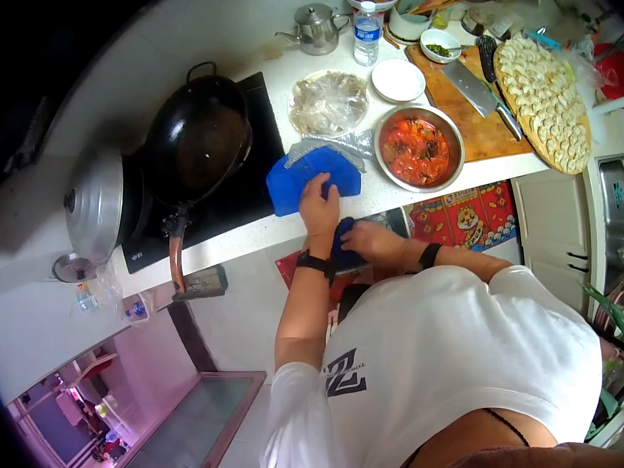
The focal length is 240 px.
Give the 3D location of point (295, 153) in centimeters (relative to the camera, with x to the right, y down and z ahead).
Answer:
(-4.2, -19.5, 55.5)

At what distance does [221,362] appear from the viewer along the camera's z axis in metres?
1.739

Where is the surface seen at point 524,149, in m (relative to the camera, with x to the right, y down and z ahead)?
(0.608, -0.268, 0.460)

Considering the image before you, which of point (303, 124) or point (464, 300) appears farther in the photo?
point (303, 124)

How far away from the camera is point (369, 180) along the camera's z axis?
57.3 cm

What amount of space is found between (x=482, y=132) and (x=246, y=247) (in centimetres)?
72.3

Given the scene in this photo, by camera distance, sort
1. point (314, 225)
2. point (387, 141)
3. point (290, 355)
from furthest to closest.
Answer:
point (387, 141) → point (314, 225) → point (290, 355)

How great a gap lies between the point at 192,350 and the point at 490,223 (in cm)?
248.4

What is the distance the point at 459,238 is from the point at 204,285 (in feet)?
5.620

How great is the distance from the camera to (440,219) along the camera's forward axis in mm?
1277

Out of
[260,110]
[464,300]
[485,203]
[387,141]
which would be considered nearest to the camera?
[464,300]

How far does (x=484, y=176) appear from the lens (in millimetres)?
529

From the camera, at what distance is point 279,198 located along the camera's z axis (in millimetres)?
603

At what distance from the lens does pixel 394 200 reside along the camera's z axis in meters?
0.572

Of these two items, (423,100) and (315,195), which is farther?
(423,100)

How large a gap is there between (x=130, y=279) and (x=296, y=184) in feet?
2.582

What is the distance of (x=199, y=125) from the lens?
22.72 inches

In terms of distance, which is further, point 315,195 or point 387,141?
point 387,141

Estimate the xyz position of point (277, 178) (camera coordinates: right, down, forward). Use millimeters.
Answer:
(-90, -142, 600)

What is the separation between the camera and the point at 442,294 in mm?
243

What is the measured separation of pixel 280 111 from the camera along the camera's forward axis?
23.70 inches

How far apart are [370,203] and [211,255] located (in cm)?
47.0

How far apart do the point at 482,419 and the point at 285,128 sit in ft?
2.241
